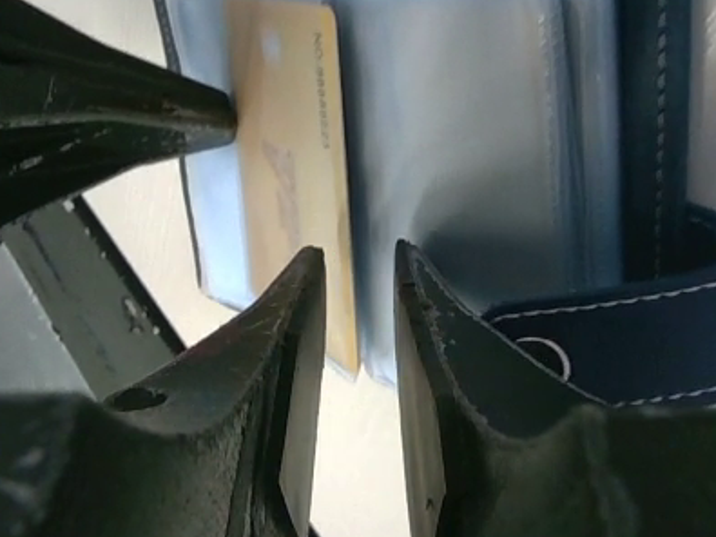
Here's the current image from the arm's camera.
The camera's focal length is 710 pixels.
**Question:** Can you say whether the card holder at <662, 338> must move left to come in line with the gripper, which is not moving?
**Answer:** yes

**Question:** Is the gold credit card at <283, 40> positioned on the left of my jaws?
**Answer:** yes

**Question:** The gold credit card at <283, 40> won't move. To reach it, does the card holder at <662, 338> go up or down in the image?
**Answer:** up

**Question:** How does the gold credit card at <283, 40> compare with the card holder at <662, 338> in distance from the camera? Answer farther or closer.
**Answer:** farther

